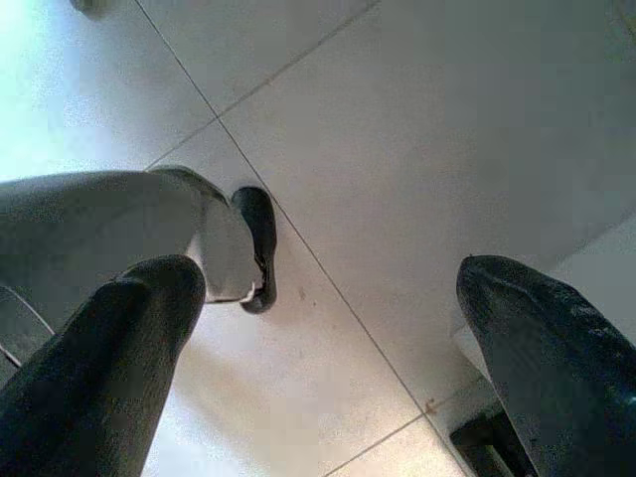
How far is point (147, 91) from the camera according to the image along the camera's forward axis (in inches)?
22.79

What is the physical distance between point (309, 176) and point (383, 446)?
1.476ft

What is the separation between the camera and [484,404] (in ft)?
2.095

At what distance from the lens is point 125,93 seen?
57.9cm

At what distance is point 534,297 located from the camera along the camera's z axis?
0.232ft

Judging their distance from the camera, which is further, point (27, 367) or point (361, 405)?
point (361, 405)

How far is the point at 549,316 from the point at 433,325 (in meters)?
0.593

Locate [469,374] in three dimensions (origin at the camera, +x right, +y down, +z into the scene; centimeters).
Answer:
(24.0, 22.2, 63.6)

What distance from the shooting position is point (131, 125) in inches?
23.02

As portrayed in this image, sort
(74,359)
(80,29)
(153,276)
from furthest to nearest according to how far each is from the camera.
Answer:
(80,29) > (153,276) > (74,359)

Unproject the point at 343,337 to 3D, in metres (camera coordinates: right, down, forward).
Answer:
(0.040, 0.162, 0.632)

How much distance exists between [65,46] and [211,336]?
1.549 feet

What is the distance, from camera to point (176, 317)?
0.290 ft

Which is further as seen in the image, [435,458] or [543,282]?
[435,458]

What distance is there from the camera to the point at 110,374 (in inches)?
2.43

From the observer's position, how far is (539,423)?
0.238ft

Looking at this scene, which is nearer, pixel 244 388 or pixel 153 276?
pixel 153 276

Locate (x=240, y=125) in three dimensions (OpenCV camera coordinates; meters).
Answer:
(-0.113, -0.158, 0.588)

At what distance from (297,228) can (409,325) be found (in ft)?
0.761

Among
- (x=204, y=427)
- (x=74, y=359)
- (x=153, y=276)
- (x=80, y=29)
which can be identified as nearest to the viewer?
(x=74, y=359)

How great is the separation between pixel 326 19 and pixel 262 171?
0.234 m

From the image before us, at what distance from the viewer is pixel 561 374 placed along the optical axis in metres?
0.065

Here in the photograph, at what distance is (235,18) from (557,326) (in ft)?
2.024
